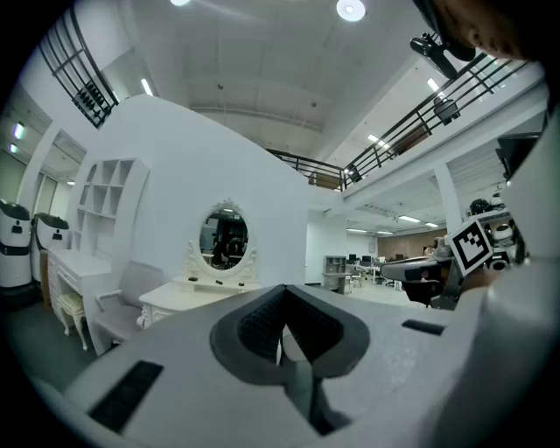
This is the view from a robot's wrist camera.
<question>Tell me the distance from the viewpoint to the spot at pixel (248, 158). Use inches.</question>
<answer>about 54 in</answer>
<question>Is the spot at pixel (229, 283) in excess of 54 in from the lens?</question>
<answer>no</answer>
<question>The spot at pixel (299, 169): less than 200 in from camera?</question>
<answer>yes</answer>
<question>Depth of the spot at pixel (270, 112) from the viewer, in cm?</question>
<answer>about 401 cm</answer>
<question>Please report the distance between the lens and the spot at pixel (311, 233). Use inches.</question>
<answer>about 167 in</answer>
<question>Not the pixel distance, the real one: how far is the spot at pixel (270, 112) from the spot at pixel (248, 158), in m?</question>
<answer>about 4.23 m</answer>
